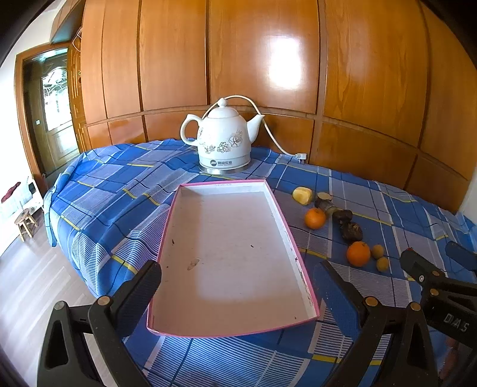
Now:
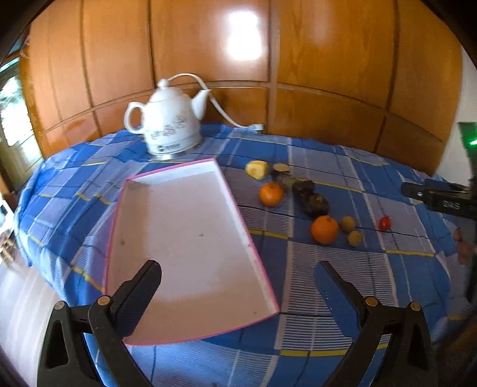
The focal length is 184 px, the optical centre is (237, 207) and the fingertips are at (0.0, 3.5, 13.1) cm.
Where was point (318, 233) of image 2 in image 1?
[352, 256]
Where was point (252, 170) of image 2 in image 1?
[299, 196]
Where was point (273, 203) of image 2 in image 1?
[316, 227]
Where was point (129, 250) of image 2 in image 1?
[178, 250]
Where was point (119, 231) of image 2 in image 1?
[170, 232]
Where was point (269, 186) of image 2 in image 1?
[314, 211]
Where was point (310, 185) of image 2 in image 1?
[349, 214]
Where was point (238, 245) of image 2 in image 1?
[285, 258]
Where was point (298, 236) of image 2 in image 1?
[335, 258]
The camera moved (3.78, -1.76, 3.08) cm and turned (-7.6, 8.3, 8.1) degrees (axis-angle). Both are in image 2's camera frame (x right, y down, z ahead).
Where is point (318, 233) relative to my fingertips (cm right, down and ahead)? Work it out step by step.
Same point in image 1: (352, 256)
Lens distortion: too large to triangulate
Depth by eye ≈ 23.7 cm
Right of the camera ≈ 11.3 cm
Down from the camera ≈ 3.6 cm
From the fingertips = (right, down, depth) - fingertips = (11.3, 3.6, 23.7) - (0.0, 3.5, 13.1) = (11.3, 0.1, 10.6) cm
Is that point where the fingertips would close? no
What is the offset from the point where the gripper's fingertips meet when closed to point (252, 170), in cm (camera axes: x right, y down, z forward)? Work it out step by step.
Same point in image 1: (299, 196)
Lens distortion: too large to triangulate
Depth by eye ≈ 35.5 cm
Right of the camera ≈ 3.0 cm
Down from the camera ≈ -7.3 cm
From the fingertips = (right, down, depth) - fingertips = (3.0, -7.3, 35.5) - (0.0, 3.5, 13.1) = (3.0, -10.8, 22.4) cm
Is that point where the fingertips would close? no
